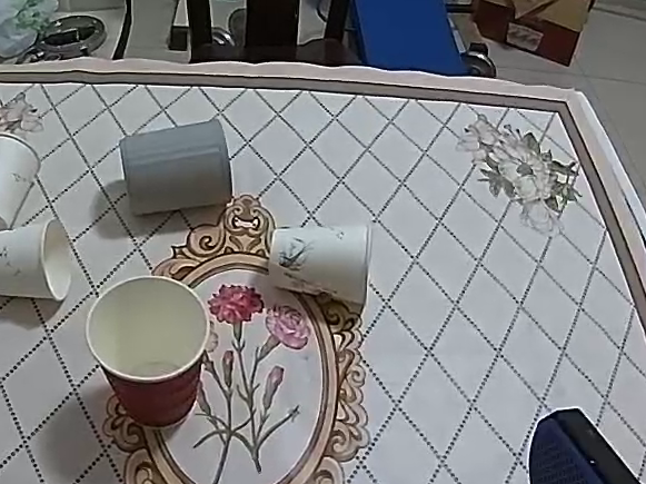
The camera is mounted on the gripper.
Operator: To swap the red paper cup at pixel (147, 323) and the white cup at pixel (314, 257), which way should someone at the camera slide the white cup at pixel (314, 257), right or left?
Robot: left
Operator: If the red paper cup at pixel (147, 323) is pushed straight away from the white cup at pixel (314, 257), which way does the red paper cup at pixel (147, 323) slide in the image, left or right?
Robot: left
